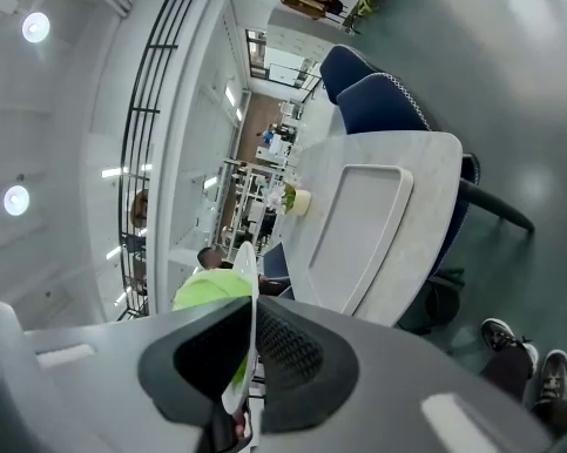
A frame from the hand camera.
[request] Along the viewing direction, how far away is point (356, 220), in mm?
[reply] 475 mm
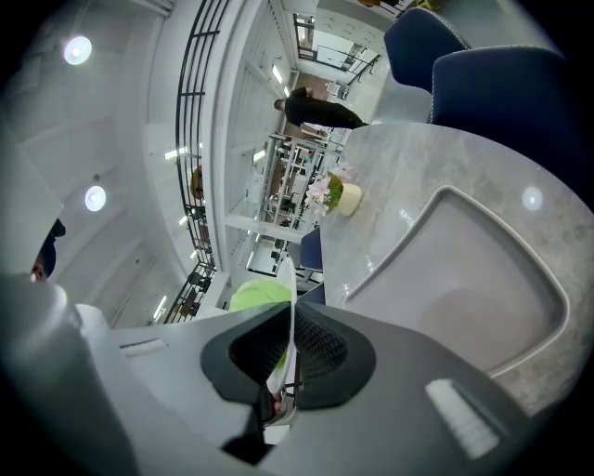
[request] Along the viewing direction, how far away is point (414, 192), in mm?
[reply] 258 mm
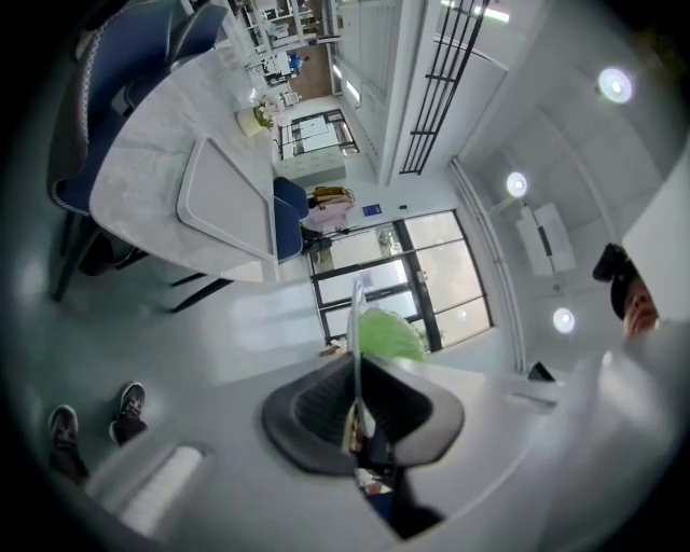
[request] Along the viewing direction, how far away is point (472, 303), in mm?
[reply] 4081 mm
